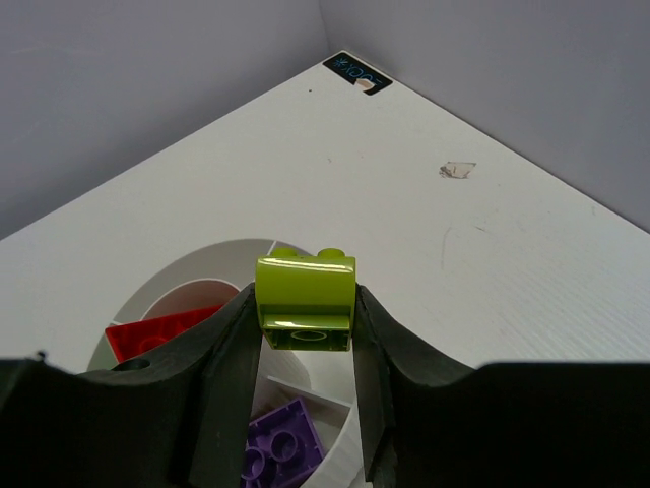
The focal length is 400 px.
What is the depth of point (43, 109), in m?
0.430
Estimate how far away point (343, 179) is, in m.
0.383
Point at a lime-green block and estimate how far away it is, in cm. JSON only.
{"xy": [306, 294], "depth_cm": 12.4}
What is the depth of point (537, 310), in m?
0.268
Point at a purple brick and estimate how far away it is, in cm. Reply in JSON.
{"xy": [282, 446], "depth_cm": 17.6}
